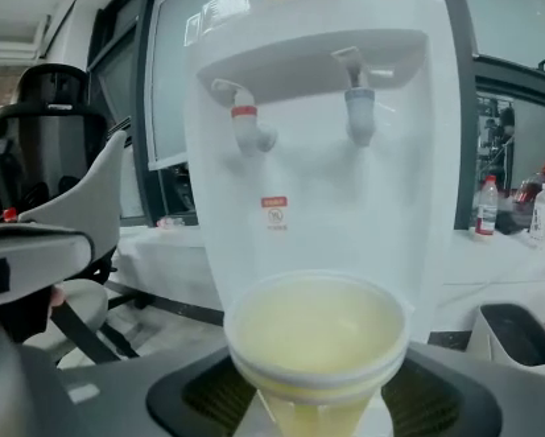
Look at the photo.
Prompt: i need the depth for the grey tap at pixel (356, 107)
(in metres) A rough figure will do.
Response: Approximately 0.14 metres.

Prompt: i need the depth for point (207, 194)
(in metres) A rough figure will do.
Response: Approximately 0.25 metres.

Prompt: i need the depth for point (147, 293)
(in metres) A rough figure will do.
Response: Approximately 1.09 metres.

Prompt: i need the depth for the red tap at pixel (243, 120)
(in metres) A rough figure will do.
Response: Approximately 0.18 metres.

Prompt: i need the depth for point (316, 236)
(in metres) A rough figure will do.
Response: Approximately 0.23 metres.

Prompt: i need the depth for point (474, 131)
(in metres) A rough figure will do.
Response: Approximately 0.47 metres.

